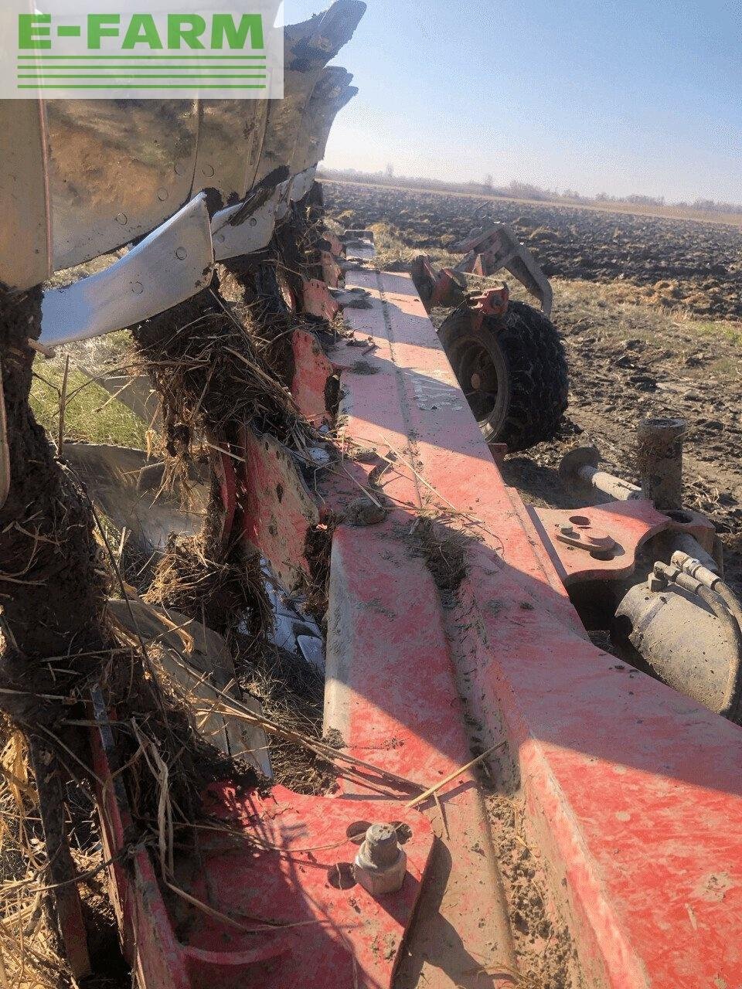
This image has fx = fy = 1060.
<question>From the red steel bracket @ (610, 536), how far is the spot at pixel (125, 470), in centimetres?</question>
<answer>109.5cm</answer>
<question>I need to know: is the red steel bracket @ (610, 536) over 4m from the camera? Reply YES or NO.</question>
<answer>NO</answer>
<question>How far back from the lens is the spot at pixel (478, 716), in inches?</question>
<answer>47.9in</answer>
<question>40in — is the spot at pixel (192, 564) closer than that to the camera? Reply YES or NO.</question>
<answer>NO</answer>
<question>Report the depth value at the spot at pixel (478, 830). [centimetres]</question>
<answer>109.2cm</answer>
